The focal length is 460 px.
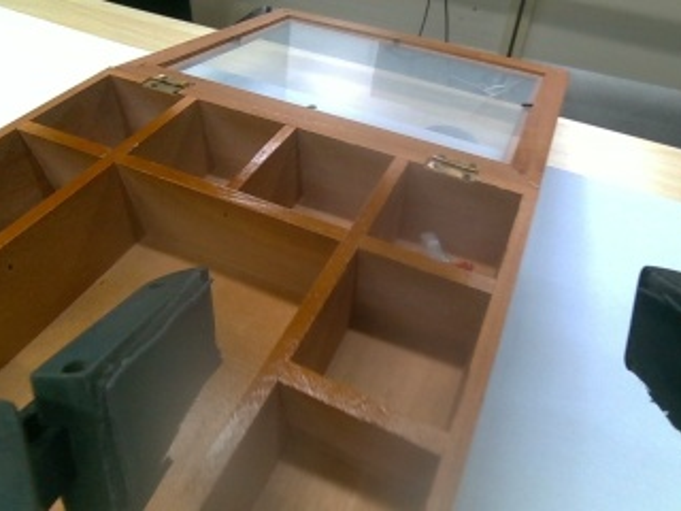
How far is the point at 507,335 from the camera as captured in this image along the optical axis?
217 mm

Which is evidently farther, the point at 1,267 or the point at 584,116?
the point at 584,116

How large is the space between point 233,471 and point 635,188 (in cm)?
32.2

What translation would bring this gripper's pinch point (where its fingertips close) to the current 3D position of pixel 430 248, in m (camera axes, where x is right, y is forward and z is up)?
(0.031, 0.136, 0.010)

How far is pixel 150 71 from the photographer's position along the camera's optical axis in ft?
0.945

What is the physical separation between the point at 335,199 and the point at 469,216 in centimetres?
7.8

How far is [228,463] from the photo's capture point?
137mm

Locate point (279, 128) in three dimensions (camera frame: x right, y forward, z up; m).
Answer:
(-0.032, 0.250, 0.068)

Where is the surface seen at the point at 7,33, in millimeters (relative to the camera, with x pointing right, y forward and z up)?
(-287, 423, 193)

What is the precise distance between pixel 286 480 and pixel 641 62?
144.6 centimetres

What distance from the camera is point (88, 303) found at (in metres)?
0.232

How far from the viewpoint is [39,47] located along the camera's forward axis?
1.333 ft

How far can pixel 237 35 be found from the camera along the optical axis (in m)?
0.358

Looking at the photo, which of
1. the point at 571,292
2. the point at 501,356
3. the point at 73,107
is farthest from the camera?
the point at 73,107

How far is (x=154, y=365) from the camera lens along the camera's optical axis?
0.239ft

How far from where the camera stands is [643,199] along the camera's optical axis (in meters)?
0.279

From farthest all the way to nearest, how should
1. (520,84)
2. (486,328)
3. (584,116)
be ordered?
(584,116)
(520,84)
(486,328)

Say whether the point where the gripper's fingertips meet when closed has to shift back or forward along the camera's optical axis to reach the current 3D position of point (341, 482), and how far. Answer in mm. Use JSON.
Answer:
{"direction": "forward", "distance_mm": 63}

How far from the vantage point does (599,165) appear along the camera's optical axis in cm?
33.5

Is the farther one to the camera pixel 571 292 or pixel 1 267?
pixel 571 292

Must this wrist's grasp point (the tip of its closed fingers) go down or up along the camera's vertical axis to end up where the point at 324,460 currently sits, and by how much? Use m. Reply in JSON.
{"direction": "down", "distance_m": 0.073}

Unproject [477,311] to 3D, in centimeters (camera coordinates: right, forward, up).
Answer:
(5.5, 18.1, -2.2)

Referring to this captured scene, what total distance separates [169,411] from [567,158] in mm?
346

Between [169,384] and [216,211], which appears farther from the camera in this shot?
[216,211]

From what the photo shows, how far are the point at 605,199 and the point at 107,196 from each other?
0.283m

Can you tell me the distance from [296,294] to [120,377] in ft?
0.551

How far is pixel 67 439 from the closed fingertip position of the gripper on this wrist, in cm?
7.4
